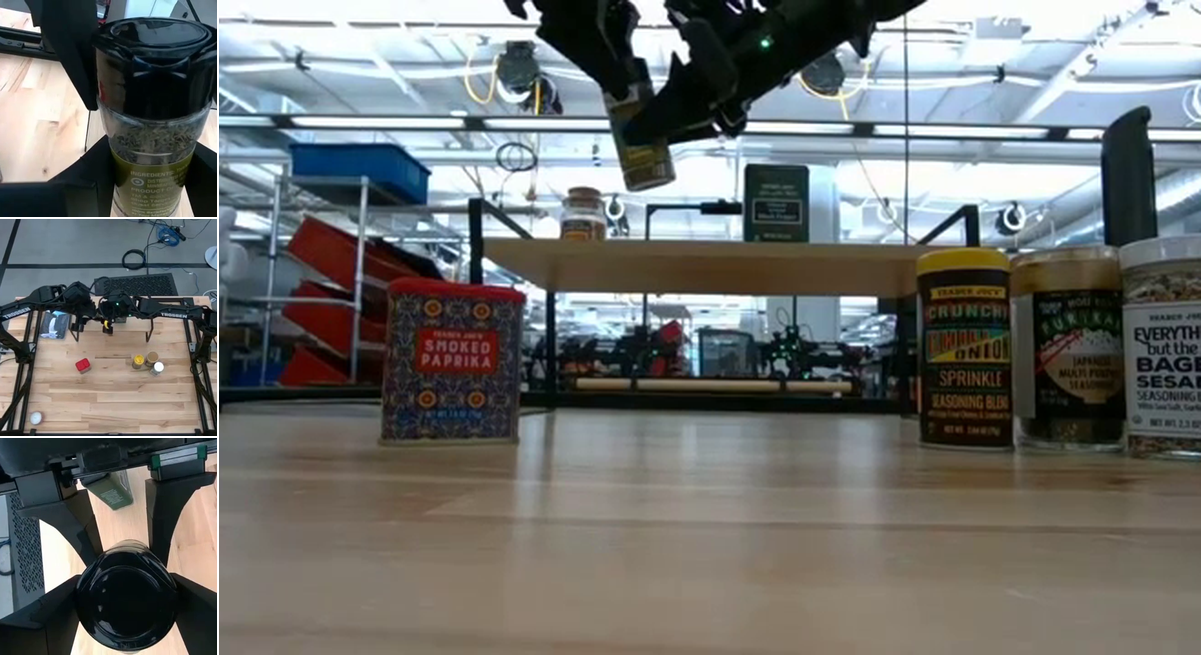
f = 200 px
Q1. Give me the fingertip distance to the olive label @ (123, 181). Round it. Write numbers in words.
A1. three centimetres

